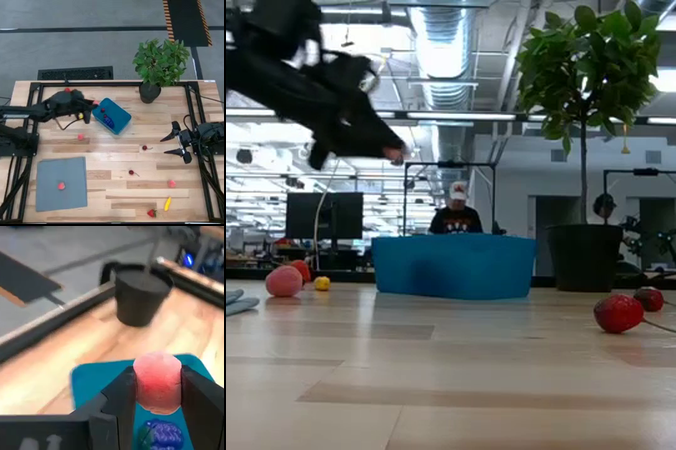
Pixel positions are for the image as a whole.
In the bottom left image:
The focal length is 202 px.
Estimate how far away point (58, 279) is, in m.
2.083
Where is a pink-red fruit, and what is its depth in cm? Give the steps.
Location: (157, 381)
Endpoints: (156, 413), (158, 352)
Span in pixels = sqrt((158 - 156)^2 + (413 - 352)^2) = 61 px
True span: about 3.1 cm
Depth = focal length * true span / span in pixels = 202 * 3.1 / 61 = 10.3 cm
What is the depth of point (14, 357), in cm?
30.9
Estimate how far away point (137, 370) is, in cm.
10.0
